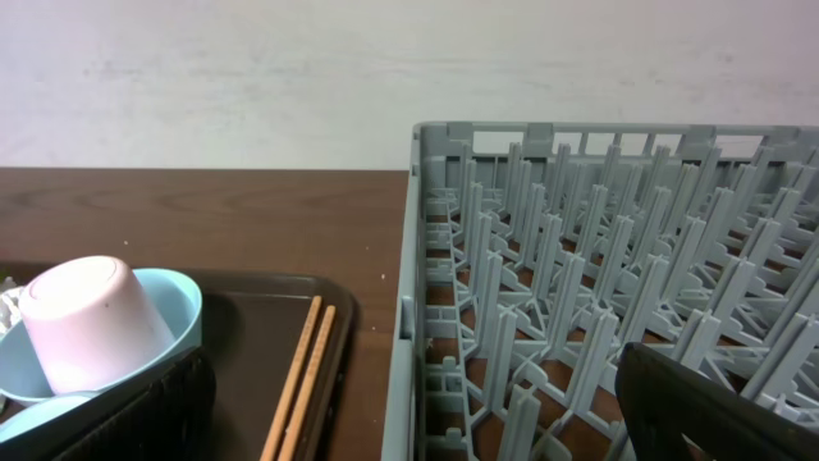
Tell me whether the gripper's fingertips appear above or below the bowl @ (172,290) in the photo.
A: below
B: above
A
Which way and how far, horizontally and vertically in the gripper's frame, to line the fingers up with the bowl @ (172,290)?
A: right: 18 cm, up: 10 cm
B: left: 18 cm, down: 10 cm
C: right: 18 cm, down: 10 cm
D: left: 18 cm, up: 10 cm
B
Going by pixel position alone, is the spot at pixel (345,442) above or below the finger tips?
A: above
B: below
B
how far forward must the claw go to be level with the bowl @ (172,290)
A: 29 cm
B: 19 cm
B
